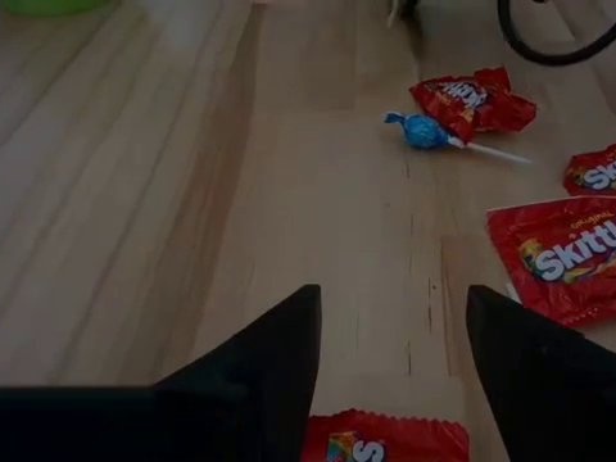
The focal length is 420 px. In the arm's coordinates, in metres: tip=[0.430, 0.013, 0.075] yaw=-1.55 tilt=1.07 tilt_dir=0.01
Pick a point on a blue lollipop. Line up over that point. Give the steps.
Blue lollipop: at (424, 131)
Where the gripper would land: (383, 405)
Gap right in the image ≈ 0.027 m
Gap up in the image ≈ 0.151 m
Image right, in the arm's axes = (cos(yaw), sin(yaw)) = (cos(-1.55), sin(-1.55)) = (0.021, -1.000)
Image up, in the arm's axes = (-sin(yaw), cos(yaw)) = (1.000, 0.021)
Move = gap right × image right + gap up × image up = 0.027 × (0.021, -1.000) + 0.151 × (1.000, 0.021) = (0.152, -0.024) m
Goal = tip + move = (0.430, 0.013) + (0.152, -0.024) = (0.582, -0.011) m
Length of the move = √(0.152² + (-0.024)²) = 0.154 m
Lined up to begin with (within 0.02 m)? 0.154 ≥ 0.02, so no
